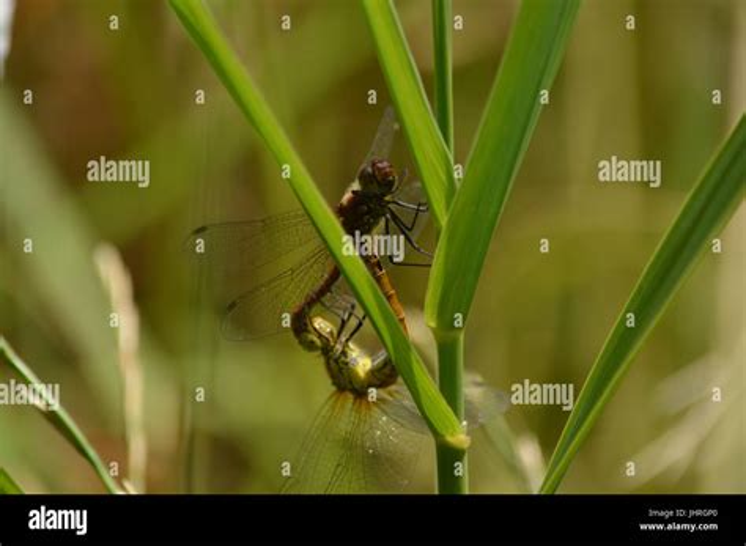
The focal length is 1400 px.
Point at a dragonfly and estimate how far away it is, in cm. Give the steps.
Pixel: (299, 255)
Edge pixels: (221, 302), (416, 186)
Size in pixels = √((416 - 221)² + (302 - 186)²) = 227 px
True size ≈ 3.7 cm
Depth = focal length · true size / size in pixels = 1400 · 3.7 / 227 = 22.8 cm
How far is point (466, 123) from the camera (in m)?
0.275
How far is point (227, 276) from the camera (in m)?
0.235
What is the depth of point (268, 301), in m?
0.225
